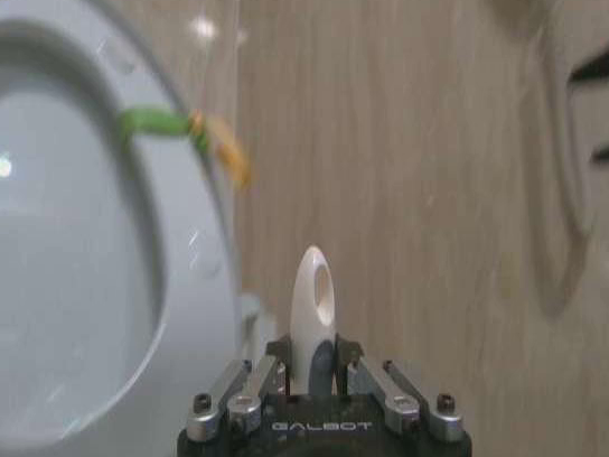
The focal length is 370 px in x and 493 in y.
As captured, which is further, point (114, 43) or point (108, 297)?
point (114, 43)

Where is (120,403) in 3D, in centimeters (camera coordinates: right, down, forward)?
(-16.4, 11.7, 31.4)

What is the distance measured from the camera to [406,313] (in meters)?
0.61

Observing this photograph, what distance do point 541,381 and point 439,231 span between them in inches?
8.30

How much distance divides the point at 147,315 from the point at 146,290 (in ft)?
0.07

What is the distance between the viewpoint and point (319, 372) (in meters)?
0.18

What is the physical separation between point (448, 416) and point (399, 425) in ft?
0.06

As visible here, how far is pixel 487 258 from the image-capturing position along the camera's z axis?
21.33 inches

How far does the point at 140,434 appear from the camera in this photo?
0.33 meters

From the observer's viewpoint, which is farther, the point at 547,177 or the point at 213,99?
the point at 213,99

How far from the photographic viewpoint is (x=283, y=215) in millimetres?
823

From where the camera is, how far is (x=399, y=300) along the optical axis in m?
0.62

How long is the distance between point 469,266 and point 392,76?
0.997 ft

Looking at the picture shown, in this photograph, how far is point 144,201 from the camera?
41.0cm

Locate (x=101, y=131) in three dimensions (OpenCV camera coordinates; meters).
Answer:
(-0.241, -0.086, 0.424)

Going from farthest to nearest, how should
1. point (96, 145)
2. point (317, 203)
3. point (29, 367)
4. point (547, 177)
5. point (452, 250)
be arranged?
point (317, 203) → point (452, 250) → point (547, 177) → point (96, 145) → point (29, 367)

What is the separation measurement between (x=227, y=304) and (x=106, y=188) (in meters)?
0.17

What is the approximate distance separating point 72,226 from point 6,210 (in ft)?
0.18

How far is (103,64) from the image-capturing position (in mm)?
414

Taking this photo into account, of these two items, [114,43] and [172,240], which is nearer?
[172,240]

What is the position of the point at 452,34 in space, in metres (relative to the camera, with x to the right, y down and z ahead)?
(0.254, -0.250, 0.628)

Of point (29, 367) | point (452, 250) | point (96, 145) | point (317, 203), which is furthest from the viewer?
point (317, 203)

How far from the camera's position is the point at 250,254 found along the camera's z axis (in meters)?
0.88
